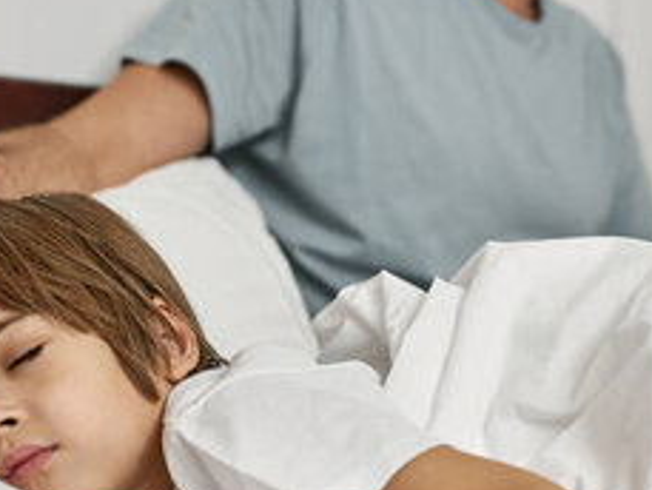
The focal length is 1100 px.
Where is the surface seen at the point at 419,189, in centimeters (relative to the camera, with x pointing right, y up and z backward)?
(12, 7, -143)

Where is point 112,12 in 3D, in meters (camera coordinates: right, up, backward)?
(-0.27, 0.29, -1.43)

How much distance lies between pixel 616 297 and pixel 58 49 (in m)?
0.83

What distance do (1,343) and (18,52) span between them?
66 cm

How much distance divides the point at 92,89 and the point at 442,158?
454mm

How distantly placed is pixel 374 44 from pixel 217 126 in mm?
269

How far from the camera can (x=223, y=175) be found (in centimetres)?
127

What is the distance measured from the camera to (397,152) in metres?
1.42

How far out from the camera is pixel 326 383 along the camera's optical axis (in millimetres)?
697

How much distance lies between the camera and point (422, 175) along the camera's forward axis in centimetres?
143

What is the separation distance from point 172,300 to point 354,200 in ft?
1.75

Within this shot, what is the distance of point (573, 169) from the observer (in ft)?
5.17

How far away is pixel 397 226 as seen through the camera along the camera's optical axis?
1.40 m

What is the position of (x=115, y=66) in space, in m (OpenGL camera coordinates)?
(-0.27, 0.23, -1.43)

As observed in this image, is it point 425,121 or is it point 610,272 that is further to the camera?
point 425,121

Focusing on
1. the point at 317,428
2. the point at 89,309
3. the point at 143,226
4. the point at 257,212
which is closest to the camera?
the point at 317,428

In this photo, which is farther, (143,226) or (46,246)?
(143,226)

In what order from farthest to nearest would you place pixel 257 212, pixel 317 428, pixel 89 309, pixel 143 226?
pixel 257 212
pixel 143 226
pixel 89 309
pixel 317 428

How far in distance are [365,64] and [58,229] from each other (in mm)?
667

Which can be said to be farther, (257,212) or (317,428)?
(257,212)

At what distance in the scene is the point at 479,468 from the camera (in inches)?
24.6

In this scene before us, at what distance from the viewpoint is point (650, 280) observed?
0.80 meters

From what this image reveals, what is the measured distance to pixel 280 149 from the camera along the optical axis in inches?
54.8
